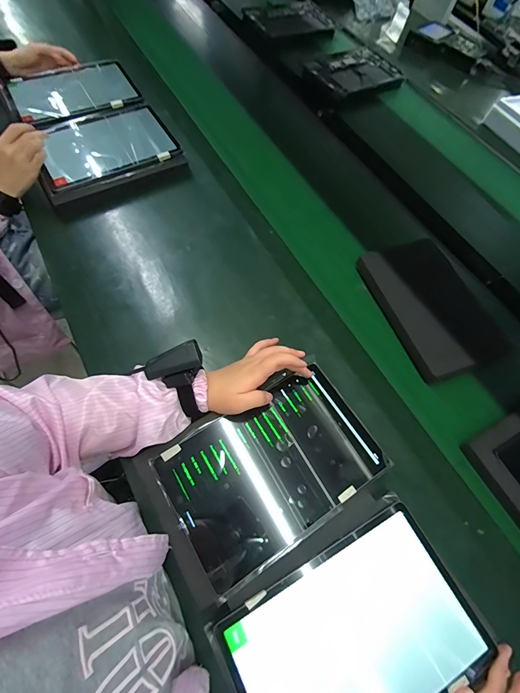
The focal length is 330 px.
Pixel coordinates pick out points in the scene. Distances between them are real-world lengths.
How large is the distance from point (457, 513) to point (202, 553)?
1.080 feet

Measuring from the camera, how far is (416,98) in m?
0.924

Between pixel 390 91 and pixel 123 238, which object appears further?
pixel 390 91

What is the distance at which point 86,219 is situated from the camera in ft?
2.035

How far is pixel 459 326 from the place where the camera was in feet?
2.363

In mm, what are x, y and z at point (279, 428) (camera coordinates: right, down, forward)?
(26, 108, 436)

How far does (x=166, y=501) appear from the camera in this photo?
1.297 ft

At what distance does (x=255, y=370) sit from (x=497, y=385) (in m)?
0.400

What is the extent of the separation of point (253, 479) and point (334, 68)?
102.4 cm

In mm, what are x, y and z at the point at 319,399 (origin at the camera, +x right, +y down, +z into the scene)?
(83, 73, 461)

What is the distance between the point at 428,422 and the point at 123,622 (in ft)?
1.442

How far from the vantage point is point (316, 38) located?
3.262 feet

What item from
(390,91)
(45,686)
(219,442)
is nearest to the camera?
(45,686)

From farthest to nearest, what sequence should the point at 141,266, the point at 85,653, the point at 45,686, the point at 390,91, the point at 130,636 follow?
the point at 390,91, the point at 141,266, the point at 130,636, the point at 85,653, the point at 45,686

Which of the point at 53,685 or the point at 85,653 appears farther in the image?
the point at 85,653

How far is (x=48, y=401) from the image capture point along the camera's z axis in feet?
1.177

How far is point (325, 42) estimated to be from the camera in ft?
3.331

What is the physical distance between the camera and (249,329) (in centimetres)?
54.3

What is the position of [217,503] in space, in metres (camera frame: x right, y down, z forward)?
(-0.050, 0.186, 0.394)

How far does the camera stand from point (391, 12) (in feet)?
3.598

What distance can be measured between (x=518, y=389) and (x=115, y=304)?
0.655 meters

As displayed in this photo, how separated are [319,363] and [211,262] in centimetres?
25.9

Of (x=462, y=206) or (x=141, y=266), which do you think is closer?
(x=141, y=266)
